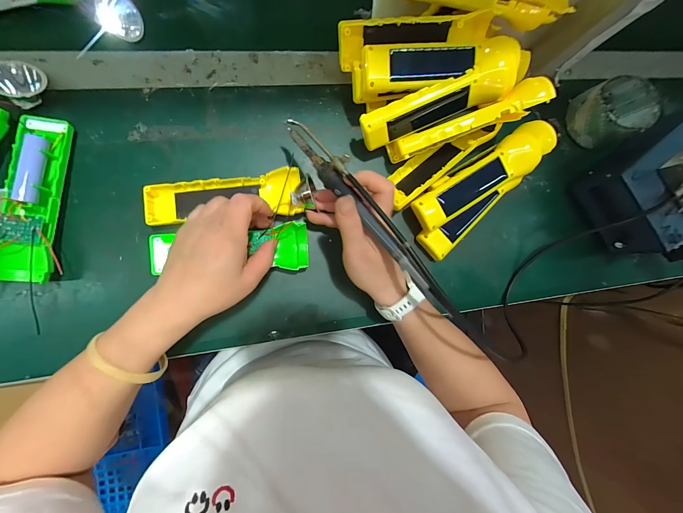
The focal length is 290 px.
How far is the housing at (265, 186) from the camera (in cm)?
31.7
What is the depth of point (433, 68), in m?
0.290
